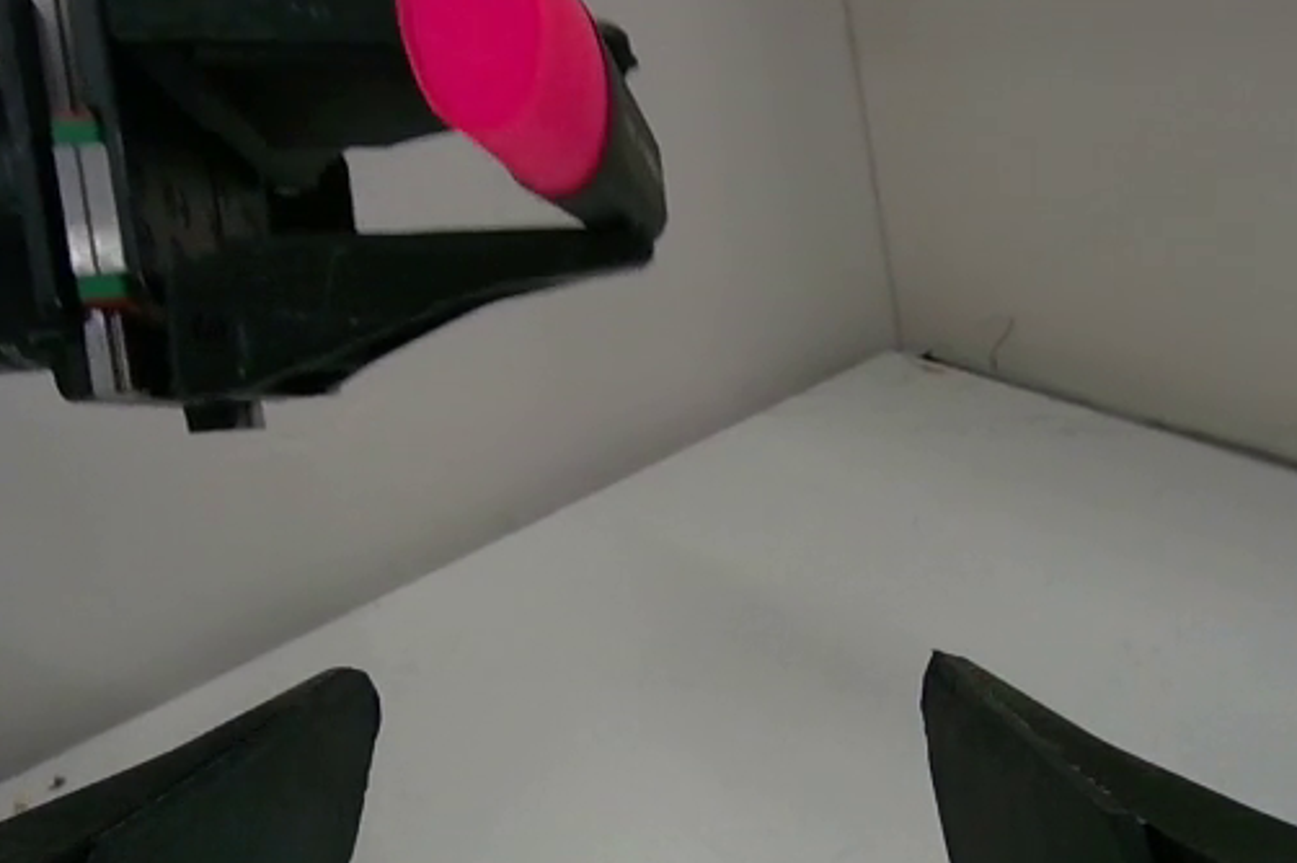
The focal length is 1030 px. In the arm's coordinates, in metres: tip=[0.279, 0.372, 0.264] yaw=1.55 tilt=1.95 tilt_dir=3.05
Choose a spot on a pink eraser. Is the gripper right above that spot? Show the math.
Pink eraser: pixel (505, 47)
Where the gripper would land: (649, 684)
Offset right in the picture ~ 0.003 m
Offset up in the picture ~ -0.002 m
Picture right, in the arm's axes = (cos(yaw), sin(yaw)) = (cos(1.55), sin(1.55)) = (0.021, 1.000)
Picture up, in the arm's axes = (-sin(yaw), cos(yaw)) = (-1.000, 0.021)
Move = offset right * picture right + offset up * picture up = 0.003 * (0.021, 1.000) + (-0.002) * (-1.000, 0.021) = (0.002, 0.003) m
Goal = tip + move = (0.279, 0.372) + (0.002, 0.003) = (0.281, 0.375) m
Length of the move = sqrt(0.002**2 + 0.003**2) = 0.004 m
Lined up (within 0.02 m)? 0.004 < 0.02, so yes
